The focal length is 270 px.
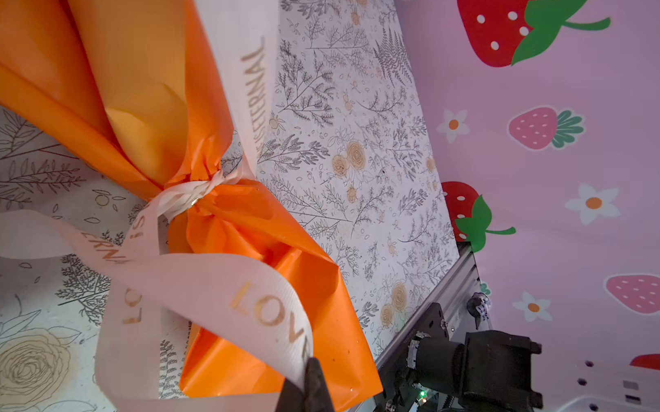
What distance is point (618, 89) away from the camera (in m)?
0.443

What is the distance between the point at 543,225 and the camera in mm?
539

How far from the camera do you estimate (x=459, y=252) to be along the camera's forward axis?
0.608 metres

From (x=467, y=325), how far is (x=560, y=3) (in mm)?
515

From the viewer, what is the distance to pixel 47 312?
14.6cm

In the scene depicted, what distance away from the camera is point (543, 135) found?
0.507 metres

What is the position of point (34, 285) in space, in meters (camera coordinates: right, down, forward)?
(-0.176, 0.044, 0.143)

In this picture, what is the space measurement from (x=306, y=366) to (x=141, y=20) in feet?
0.398

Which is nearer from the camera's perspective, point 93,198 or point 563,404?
point 93,198

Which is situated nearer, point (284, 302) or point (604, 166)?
point (284, 302)

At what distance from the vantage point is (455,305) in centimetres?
53.0

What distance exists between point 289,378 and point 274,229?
0.114 m

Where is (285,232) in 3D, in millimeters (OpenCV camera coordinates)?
(-32, 18, 185)

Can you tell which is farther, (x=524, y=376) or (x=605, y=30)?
(x=605, y=30)

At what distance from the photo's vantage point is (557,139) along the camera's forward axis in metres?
0.497

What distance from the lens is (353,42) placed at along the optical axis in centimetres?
42.3

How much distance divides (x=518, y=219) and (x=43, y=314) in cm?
67.5

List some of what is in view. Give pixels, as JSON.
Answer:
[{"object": "white ribbon", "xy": [196, 281]}]
